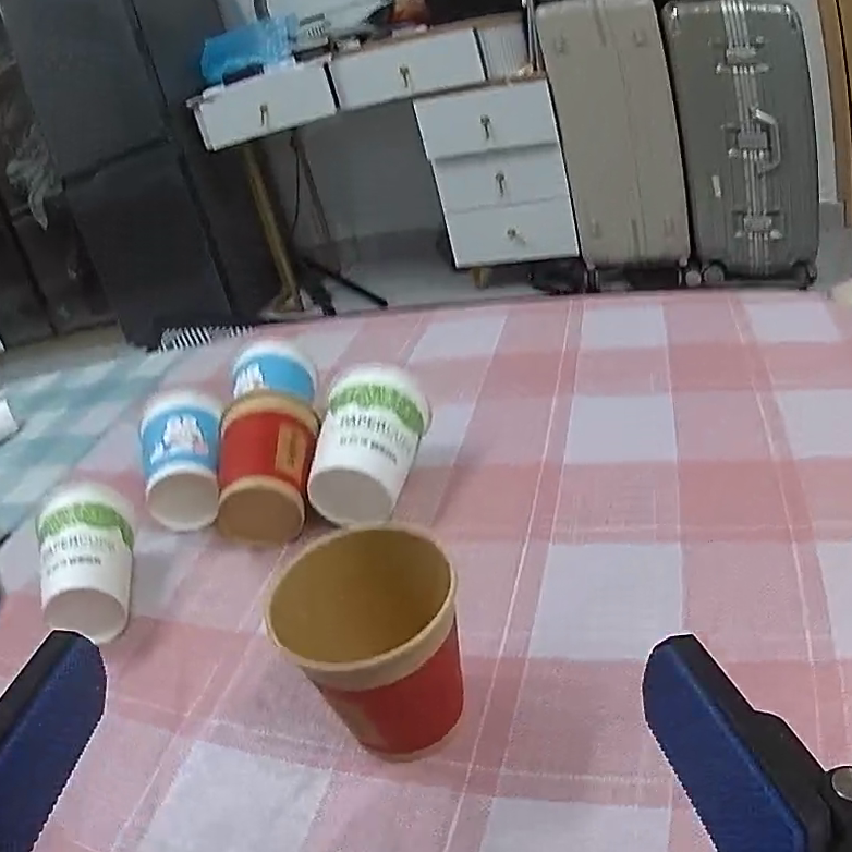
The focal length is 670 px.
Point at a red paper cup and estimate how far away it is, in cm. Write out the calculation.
Pixel: (364, 608)
Opposite edges: (314, 543), (460, 715)
Span in pixels = sqrt((460 - 314)**2 + (715 - 543)**2) = 226 px
Real span ~ 9.4 cm
Distance from the camera = focal length * real span / span in pixels = 670 * 9.4 / 226 = 27.9 cm
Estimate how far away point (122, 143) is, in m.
1.782
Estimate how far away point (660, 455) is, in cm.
37.8
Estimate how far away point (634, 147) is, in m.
1.413
